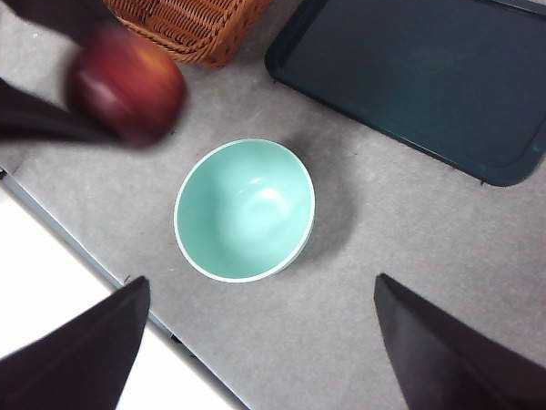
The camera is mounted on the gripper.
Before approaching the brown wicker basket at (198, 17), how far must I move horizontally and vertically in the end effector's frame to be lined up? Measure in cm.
Left: 7.3 cm and up: 8.6 cm.
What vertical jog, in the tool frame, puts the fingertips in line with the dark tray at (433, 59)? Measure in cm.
Up: 4.7 cm.
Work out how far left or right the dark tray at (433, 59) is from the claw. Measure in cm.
Right: 15.4 cm.
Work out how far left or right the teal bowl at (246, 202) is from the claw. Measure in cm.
Left: 1.5 cm.
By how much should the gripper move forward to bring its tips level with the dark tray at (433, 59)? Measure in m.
About 0.285 m.
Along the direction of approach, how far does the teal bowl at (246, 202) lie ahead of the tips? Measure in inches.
About 9.7 in.
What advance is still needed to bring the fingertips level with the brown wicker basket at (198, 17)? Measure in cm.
About 40.9 cm.
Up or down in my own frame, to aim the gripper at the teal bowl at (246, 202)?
Down.
